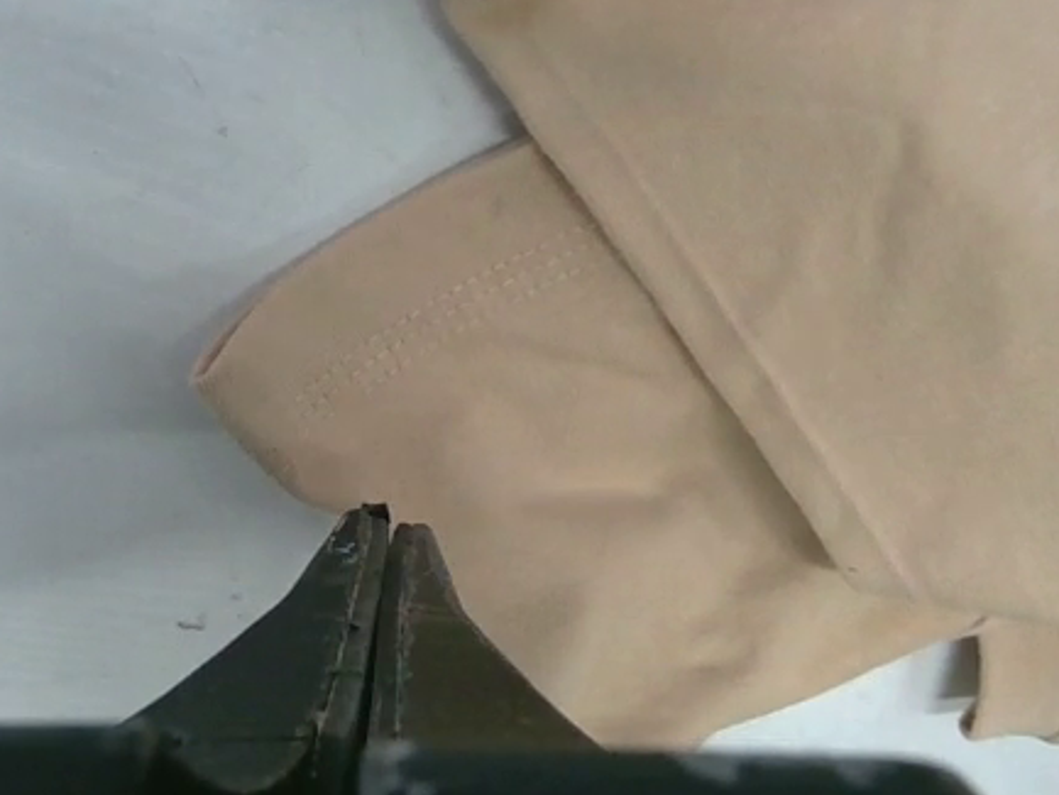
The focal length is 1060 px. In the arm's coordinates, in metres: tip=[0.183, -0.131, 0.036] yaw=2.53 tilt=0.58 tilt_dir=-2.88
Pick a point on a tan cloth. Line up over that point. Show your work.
Tan cloth: at (947, 329)
Where the gripper would land: (335, 462)
Gap right in the image ≈ 0.097 m
Gap up in the image ≈ 0.019 m
Image right, in the arm's axes = (cos(yaw), sin(yaw)) = (cos(2.53), sin(2.53)) = (-0.819, 0.574)
Image up, in the arm's axes = (-sin(yaw), cos(yaw)) = (-0.574, -0.819)
Move = gap right · image right + gap up · image up = 0.097 · (-0.819, 0.574) + 0.019 · (-0.574, -0.819) = (-0.090, 0.040) m
New position = tip + move = (0.183, -0.131) + (-0.090, 0.040) = (0.093, -0.091) m
Distance to move = √((-0.090)² + 0.040²) = 0.098 m
Lined up to begin with (within 0.02 m)? 0.098 ≥ 0.02, so no
